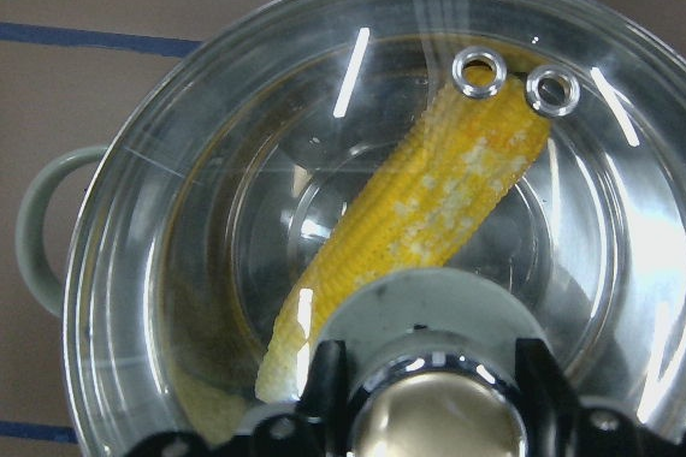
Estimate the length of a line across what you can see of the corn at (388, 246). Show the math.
Actual size ≈ 17.2 cm
Opposite edges: (265, 398), (521, 83)
Size in pixels = sqrt((521 - 265)^2 + (398 - 83)^2) = 406 px
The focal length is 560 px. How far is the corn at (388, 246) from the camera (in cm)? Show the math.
Depth = focal length * actual size / size in pixels = 560 * 17.2 / 406 = 23.7 cm
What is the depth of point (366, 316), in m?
0.153
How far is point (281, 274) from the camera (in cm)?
26.7
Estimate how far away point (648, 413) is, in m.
0.225
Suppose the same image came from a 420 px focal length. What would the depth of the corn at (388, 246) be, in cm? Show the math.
Depth = focal length * actual size / size in pixels = 420 * 17.2 / 406 = 17.8 cm
